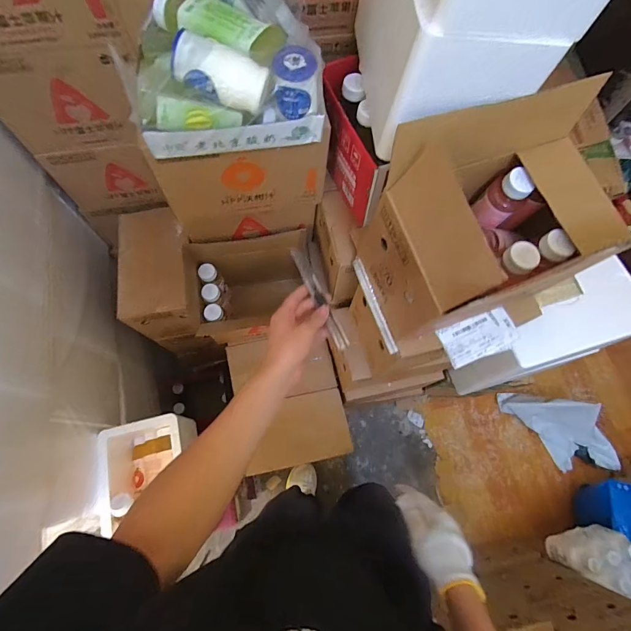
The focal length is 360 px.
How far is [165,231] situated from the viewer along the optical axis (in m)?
0.832

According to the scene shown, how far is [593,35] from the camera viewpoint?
1.017 m

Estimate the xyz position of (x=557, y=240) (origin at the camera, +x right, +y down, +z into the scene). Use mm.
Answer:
(312, -97, 462)

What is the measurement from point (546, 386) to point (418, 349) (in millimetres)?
1232

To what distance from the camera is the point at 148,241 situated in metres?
0.820

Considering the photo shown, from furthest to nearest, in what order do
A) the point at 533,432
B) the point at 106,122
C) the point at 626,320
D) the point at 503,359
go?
1. the point at 533,432
2. the point at 503,359
3. the point at 626,320
4. the point at 106,122

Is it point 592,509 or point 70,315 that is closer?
point 70,315

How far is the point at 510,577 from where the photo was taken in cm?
100.2

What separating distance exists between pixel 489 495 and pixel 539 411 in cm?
36.7

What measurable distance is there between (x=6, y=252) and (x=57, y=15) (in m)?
0.363

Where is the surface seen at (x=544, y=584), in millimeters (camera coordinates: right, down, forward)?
(599, 705, 940)

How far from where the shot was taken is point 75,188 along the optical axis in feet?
2.622

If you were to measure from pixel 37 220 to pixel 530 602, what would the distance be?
140.3 cm

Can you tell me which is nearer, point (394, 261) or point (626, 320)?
point (394, 261)

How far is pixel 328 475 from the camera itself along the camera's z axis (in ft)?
4.348

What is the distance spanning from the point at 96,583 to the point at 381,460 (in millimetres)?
1211

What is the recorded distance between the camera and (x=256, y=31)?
414mm

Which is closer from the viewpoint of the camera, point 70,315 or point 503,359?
point 70,315

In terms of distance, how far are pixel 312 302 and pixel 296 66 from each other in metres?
0.297

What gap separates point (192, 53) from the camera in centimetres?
38.3

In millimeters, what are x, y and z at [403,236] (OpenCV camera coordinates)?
(111, -99, 452)

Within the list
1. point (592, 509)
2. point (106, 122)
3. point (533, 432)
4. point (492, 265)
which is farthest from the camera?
point (533, 432)

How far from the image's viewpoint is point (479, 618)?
41.6 centimetres
